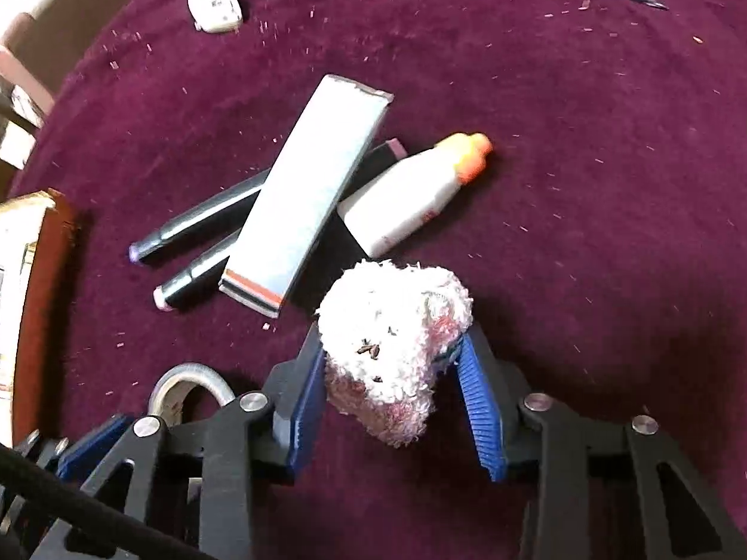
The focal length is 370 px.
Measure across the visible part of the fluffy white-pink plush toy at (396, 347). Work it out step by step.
Actual size ≈ 4.1 cm
Edge pixels: (315, 312), (441, 367)
Size in the image = √((441 − 315)² + (367 − 312)²) = 137 px
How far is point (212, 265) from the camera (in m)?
0.161
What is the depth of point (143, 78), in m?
0.273
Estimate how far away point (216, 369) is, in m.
0.156
